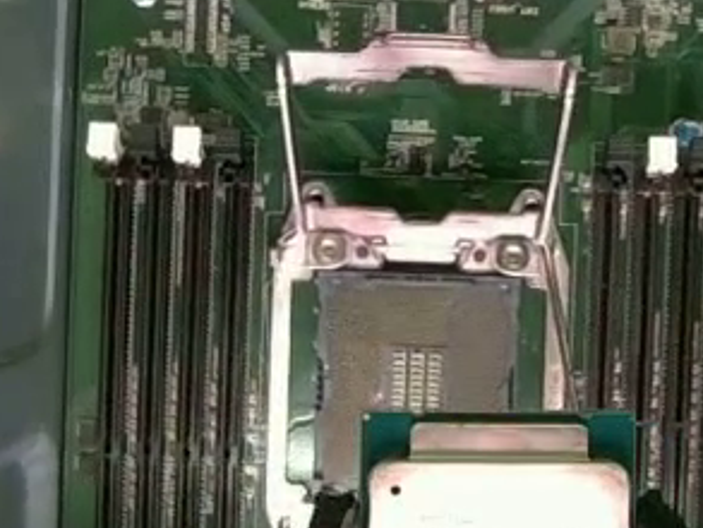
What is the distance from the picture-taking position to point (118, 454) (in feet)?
0.829

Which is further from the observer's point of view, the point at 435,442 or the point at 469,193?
the point at 469,193

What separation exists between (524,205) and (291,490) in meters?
0.094

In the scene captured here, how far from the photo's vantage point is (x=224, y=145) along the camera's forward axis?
0.232 metres

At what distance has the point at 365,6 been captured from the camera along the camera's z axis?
0.242 meters

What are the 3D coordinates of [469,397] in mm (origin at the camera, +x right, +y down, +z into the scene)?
(30, 34, 243)

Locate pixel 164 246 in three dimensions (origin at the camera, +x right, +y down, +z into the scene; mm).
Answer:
(-47, -5, 247)

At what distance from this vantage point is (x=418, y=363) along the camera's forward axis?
0.243 meters

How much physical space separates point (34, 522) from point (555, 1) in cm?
18.7

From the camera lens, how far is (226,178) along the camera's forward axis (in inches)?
9.42

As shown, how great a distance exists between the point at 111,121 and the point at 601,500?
161 mm

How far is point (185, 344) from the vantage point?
0.250 m

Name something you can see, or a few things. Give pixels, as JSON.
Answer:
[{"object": "cpu cover", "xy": [425, 66]}]

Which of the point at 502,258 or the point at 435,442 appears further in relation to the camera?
the point at 502,258

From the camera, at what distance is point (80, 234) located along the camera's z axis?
0.250 metres

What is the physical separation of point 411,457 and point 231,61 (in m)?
0.132

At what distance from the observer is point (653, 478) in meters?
0.241

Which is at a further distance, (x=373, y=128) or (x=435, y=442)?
(x=373, y=128)
